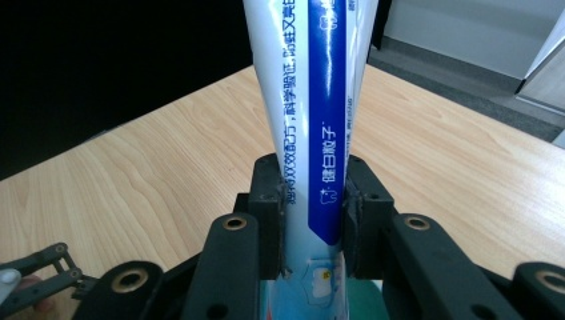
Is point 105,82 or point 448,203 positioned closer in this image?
point 448,203

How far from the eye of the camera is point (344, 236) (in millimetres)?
83

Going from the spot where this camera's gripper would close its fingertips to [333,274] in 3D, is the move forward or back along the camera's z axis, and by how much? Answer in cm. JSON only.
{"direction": "back", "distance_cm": 2.8}

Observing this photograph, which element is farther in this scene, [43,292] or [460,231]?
[460,231]

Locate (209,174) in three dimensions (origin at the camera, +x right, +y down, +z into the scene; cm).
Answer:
(-8.3, 1.7, 33.4)

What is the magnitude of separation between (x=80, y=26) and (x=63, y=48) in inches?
1.87

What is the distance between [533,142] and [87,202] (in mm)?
508

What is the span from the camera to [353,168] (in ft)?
0.299

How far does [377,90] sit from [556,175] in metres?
0.222

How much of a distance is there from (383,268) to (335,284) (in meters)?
0.017

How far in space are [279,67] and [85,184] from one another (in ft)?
1.170

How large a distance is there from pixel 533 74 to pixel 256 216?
1718mm

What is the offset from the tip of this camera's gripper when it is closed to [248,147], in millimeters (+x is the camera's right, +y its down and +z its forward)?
(-50, -22, 247)

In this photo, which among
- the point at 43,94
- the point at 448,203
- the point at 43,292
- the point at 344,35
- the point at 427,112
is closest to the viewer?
the point at 344,35

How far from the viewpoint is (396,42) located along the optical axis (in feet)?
5.126

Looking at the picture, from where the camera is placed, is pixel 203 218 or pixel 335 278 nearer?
pixel 335 278

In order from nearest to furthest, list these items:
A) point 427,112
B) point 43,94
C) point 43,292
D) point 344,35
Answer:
point 344,35
point 43,292
point 427,112
point 43,94

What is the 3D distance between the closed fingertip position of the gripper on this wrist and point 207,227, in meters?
0.202

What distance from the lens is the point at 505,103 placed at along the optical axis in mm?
1276

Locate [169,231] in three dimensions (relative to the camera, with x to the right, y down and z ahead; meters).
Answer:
(-0.111, 0.071, 0.287)

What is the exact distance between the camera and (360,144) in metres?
0.347

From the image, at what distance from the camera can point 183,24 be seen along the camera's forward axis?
571 mm

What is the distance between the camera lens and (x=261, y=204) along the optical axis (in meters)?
0.073

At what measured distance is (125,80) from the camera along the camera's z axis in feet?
1.835

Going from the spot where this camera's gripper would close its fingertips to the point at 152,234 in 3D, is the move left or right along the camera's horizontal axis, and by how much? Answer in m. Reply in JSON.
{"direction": "left", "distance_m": 0.137}

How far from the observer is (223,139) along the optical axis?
1.223 ft

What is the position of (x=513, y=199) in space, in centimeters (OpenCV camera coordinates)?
(22.5, 3.9, 27.9)
